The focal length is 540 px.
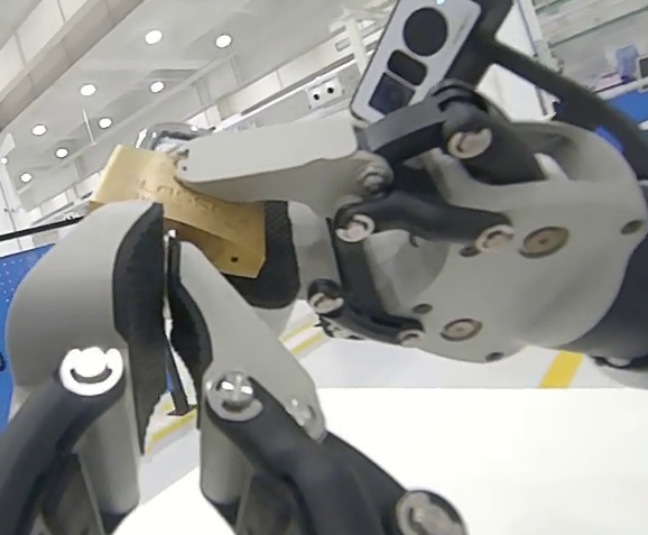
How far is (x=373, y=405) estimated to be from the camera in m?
0.732

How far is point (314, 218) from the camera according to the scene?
0.164m

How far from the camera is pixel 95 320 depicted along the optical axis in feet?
0.290

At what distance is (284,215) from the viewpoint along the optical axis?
0.159 metres

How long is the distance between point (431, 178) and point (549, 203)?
2.9 cm

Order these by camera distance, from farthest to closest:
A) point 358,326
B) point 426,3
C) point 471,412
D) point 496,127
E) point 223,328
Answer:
point 471,412 > point 426,3 > point 358,326 > point 496,127 > point 223,328

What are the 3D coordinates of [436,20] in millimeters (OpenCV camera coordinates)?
(43, -95, 218)

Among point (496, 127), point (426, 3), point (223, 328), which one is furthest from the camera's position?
point (426, 3)

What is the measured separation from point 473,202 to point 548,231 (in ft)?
0.075

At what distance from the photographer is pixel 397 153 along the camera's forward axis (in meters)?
0.147

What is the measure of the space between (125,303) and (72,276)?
0.011 meters

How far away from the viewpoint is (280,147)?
14.7 cm

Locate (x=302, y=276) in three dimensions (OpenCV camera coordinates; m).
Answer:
(-0.007, 0.003, 0.167)

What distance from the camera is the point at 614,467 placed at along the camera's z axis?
0.504 meters

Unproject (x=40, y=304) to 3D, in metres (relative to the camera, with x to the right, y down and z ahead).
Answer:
(-0.050, 0.007, 0.088)

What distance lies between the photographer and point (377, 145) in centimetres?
14.7

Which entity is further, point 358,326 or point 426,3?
point 426,3

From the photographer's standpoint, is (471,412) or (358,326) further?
(471,412)

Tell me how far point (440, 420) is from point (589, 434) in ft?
0.476

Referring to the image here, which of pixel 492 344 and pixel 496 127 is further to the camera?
pixel 492 344

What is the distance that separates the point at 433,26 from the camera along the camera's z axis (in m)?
0.219

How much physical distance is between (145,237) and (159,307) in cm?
1.7

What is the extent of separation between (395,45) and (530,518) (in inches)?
15.09
